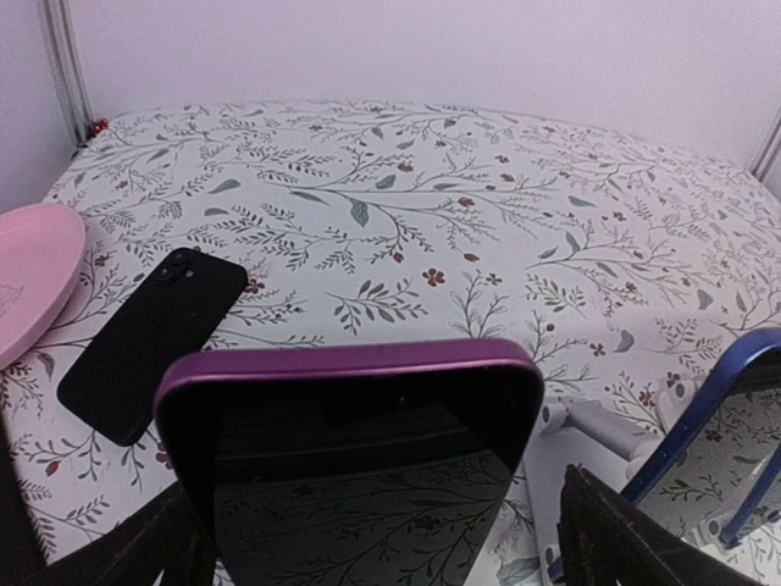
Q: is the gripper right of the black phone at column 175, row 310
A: yes
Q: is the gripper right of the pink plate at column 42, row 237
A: yes
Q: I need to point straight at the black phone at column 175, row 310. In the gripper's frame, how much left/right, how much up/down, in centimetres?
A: Go 14.0 centimetres left and 3.4 centimetres down.
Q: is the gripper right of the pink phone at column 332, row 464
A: yes
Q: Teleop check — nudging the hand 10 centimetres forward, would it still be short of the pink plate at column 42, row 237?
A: yes
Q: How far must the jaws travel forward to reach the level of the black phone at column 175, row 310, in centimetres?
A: That'd be 15.6 centimetres.
